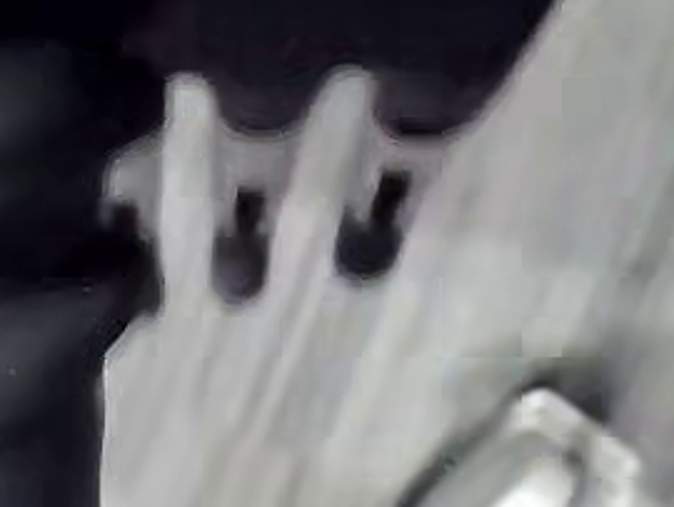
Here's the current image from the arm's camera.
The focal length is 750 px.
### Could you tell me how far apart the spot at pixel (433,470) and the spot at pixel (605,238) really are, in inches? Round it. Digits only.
8

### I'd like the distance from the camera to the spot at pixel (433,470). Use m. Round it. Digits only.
0.57

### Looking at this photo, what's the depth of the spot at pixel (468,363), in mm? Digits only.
575

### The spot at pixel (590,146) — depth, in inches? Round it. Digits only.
23

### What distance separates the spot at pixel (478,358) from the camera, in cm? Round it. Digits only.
57

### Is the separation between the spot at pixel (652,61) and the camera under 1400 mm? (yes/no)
Yes

